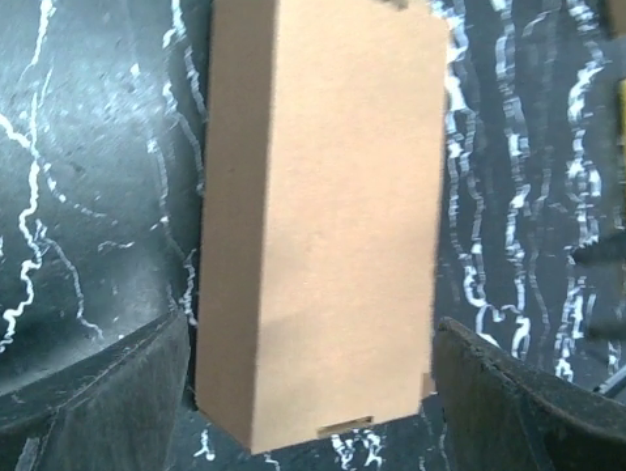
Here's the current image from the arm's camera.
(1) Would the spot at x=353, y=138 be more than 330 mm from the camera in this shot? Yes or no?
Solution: no
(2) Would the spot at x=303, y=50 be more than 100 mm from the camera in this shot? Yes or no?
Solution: yes
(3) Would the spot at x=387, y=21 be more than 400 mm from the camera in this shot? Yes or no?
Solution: no
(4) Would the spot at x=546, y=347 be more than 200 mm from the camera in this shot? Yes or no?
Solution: yes
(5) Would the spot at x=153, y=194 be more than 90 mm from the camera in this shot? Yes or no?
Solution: yes
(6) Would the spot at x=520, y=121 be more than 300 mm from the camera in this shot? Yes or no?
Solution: yes
